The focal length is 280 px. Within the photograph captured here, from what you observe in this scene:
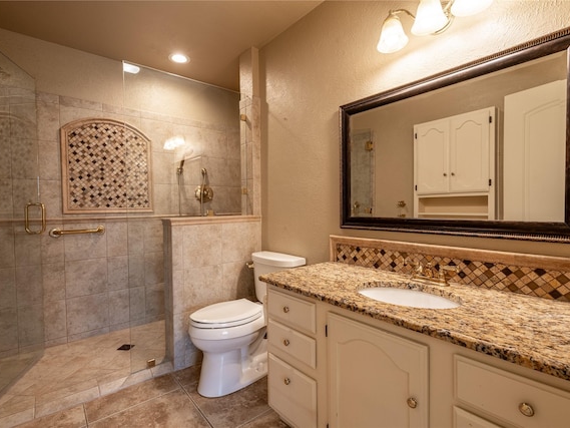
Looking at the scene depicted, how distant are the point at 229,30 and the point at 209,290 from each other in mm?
1983

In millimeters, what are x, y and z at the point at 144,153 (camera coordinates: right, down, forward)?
(-1287, -550, 2544)

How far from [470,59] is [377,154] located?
566mm

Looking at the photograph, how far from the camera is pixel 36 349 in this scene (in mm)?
2103

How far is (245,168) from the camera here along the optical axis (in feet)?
8.00

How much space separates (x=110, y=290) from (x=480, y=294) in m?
2.75

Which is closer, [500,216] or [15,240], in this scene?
[500,216]

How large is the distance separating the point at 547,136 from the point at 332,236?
3.56 ft

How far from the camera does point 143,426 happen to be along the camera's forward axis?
1.49 metres

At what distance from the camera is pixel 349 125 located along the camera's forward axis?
1.74 metres

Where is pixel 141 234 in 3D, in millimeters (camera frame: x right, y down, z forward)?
(-1231, 171, 2383)

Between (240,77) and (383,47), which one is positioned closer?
(383,47)

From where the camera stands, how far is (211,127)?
261 cm

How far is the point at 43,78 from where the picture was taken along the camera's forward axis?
7.27 ft

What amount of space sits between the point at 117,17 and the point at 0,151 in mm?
1218

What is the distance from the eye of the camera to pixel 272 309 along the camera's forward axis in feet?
4.73

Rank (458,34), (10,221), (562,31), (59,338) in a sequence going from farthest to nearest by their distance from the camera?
(59,338)
(10,221)
(458,34)
(562,31)

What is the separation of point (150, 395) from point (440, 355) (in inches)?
67.8

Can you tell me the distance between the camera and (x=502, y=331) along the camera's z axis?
824 mm

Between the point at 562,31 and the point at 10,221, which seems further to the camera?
the point at 10,221

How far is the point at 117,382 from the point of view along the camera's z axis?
5.97ft

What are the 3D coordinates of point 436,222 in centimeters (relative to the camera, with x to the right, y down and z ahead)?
(73, 4, 140)

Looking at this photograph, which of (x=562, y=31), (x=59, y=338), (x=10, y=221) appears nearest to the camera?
(x=562, y=31)
